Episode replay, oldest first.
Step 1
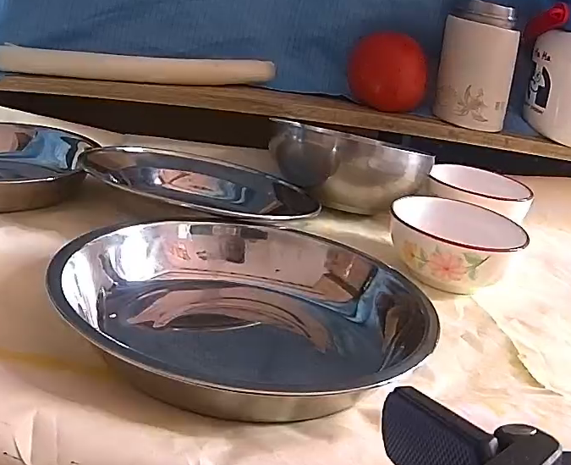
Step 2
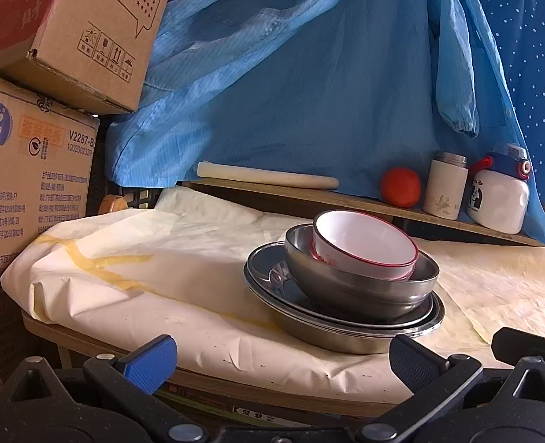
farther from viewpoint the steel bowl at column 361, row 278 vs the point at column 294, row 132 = The point at column 294, row 132.
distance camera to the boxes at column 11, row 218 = 21.1 cm.
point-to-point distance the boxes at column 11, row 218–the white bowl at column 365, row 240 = 30.2 cm.
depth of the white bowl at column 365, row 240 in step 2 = 26.6 cm.
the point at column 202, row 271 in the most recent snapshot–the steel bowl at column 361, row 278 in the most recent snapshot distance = 14.9 cm.
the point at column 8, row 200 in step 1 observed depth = 35.9 cm.
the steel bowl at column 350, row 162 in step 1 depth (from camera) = 43.0 cm.
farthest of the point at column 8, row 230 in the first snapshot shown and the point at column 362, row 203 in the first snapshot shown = The point at column 362, row 203 in the first snapshot shown.
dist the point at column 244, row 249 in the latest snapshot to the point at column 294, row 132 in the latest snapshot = 26.1 cm.
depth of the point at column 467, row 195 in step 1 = 44.9 cm.
